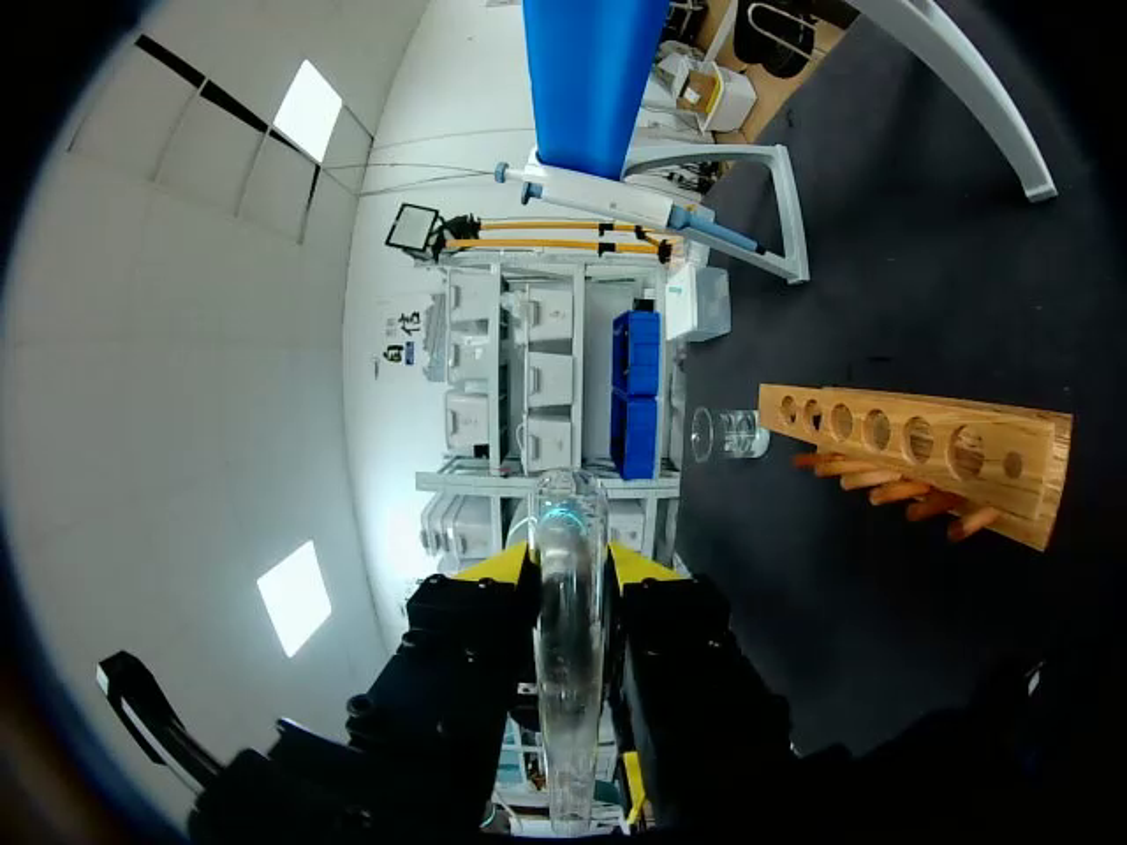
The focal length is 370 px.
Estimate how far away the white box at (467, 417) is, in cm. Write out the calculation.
Physical size: about 28.2 cm
Edge pixels: (467, 393), (467, 448)
Apparent size = 448 - 393 = 55 px
Depth = focal length * physical size / apparent size = 370 * 28.2 / 55 = 189.7 cm
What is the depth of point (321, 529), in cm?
206.4
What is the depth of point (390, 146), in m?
2.178
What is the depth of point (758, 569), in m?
0.394
